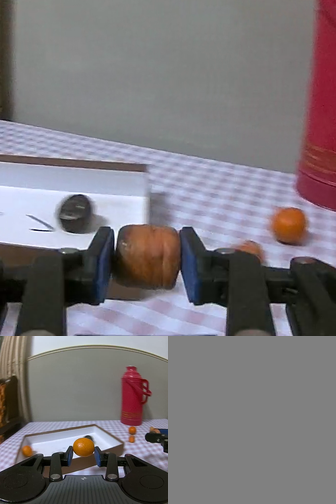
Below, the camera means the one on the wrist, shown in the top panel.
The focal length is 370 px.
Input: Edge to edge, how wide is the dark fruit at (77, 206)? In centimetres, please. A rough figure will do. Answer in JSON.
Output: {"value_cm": 4}
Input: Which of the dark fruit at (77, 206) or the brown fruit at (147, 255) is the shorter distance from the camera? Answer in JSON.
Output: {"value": "brown fruit"}
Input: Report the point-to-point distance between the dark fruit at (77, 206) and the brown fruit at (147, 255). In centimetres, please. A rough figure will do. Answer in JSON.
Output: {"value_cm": 27}
